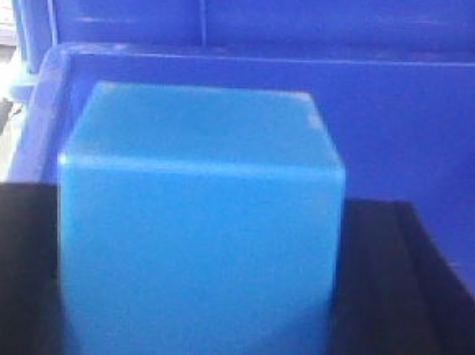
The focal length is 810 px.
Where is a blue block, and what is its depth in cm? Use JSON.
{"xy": [203, 192], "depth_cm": 10.3}
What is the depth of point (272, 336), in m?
0.109
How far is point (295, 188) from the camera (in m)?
0.101
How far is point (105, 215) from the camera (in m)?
0.104
